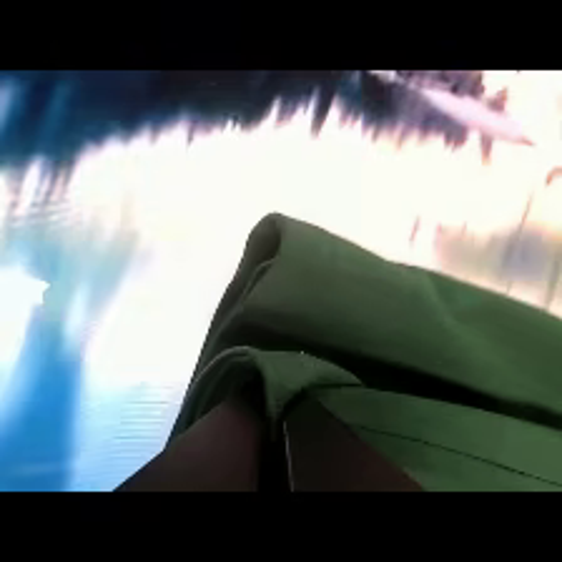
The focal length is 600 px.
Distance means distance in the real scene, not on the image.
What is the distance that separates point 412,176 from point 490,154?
0.120 feet

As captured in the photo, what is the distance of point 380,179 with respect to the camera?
0.709 ft

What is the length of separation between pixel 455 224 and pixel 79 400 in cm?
15.0

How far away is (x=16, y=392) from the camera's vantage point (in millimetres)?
186

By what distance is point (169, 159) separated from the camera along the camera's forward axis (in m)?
0.19

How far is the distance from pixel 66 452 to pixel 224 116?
12.0 centimetres

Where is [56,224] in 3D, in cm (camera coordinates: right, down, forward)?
(-6.3, -2.0, 18.3)

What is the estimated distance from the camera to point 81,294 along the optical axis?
189mm

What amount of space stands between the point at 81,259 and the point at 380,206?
0.10 m

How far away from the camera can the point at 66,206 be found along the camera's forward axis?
0.18 metres

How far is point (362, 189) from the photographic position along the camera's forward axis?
0.703 ft

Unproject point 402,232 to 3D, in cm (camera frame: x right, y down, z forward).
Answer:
(5.1, -2.1, 21.9)

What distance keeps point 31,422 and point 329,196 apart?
12.4cm

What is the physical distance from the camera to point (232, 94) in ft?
0.64

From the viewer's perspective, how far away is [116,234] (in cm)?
19.0

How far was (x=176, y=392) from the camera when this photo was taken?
20.3 cm

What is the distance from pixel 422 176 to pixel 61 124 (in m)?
0.13

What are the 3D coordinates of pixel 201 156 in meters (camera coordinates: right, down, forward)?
(-0.020, -0.044, 0.195)
